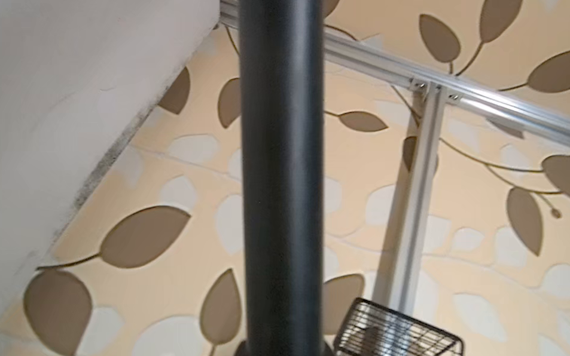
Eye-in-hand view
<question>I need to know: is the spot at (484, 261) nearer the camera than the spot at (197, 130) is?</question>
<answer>yes</answer>
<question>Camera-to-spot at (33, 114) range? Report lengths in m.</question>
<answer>0.378 metres</answer>
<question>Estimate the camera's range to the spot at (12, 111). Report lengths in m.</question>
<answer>0.351 metres</answer>
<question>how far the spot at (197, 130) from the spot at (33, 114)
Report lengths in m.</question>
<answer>0.260 metres</answer>
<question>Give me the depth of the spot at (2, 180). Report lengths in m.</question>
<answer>0.367 metres</answer>
